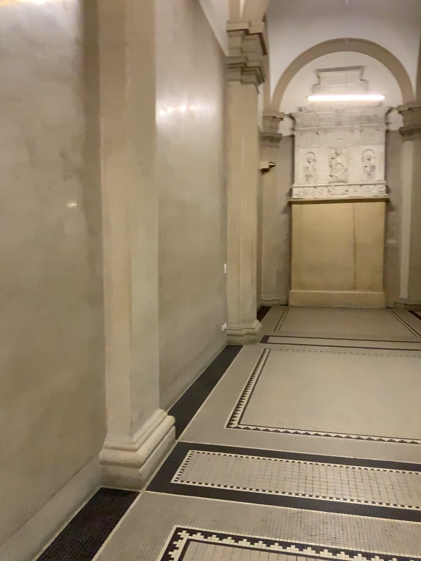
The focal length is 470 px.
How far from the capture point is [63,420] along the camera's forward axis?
8.20 feet

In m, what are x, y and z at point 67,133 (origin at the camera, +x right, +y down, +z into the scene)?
(-0.77, -0.78, 2.51)

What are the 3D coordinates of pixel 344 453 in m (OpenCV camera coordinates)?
(0.94, 1.24, 3.32)

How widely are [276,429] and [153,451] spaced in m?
1.10

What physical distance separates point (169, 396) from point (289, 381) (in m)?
1.35

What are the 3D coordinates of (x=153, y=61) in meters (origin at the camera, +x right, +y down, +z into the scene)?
(-0.41, -1.54, 3.31)

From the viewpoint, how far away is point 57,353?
2430 mm

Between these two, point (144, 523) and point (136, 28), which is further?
point (136, 28)

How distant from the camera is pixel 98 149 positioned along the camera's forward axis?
2.81m

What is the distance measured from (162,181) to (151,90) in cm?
95

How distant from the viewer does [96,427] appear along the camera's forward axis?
289 cm

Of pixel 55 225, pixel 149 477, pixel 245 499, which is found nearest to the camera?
pixel 55 225

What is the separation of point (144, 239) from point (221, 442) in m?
1.63

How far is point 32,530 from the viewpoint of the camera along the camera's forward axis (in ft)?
7.38

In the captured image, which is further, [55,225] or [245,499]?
[245,499]

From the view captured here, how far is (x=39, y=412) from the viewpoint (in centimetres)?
228

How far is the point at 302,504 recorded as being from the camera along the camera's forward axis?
2672mm

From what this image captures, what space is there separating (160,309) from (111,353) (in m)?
1.24

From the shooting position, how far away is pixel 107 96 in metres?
2.83

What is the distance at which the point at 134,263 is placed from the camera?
3055 mm

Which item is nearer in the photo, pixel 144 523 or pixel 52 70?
pixel 52 70

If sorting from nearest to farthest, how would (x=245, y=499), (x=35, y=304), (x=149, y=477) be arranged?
(x=35, y=304), (x=245, y=499), (x=149, y=477)

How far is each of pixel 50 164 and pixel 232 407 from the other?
2757 millimetres
